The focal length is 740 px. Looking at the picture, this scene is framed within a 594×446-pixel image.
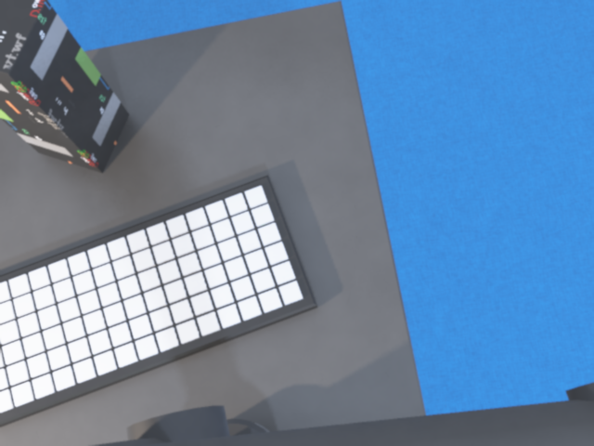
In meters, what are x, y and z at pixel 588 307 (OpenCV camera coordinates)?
(0.555, 0.160, 1.413)

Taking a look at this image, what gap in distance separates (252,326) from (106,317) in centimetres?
13.0

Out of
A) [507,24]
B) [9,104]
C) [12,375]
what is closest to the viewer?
[9,104]

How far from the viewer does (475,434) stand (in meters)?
0.34

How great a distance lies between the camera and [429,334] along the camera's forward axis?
4.687ft

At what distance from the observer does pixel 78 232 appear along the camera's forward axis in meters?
0.70

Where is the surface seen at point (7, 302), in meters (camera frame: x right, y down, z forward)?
(-0.259, 0.071, 0.666)

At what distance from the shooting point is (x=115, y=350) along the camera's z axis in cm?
64.2

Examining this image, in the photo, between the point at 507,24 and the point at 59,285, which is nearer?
the point at 59,285

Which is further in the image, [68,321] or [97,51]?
[97,51]

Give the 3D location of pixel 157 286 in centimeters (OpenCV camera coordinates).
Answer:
(-12.4, 5.6, 65.9)

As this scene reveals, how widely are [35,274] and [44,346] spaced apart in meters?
0.07

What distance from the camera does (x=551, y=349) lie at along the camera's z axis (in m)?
1.40

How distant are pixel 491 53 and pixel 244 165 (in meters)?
1.06

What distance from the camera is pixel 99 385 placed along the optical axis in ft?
2.09

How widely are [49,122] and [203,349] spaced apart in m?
0.23

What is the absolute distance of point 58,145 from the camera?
67.3 centimetres

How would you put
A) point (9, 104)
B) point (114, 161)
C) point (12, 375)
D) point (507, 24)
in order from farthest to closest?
point (507, 24), point (114, 161), point (12, 375), point (9, 104)

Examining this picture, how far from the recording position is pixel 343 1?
167.6 centimetres

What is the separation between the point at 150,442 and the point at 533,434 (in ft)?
0.68

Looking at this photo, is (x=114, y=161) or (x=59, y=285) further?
(x=114, y=161)

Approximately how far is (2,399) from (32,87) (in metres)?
0.27

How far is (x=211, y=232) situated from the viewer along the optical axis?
0.67 m
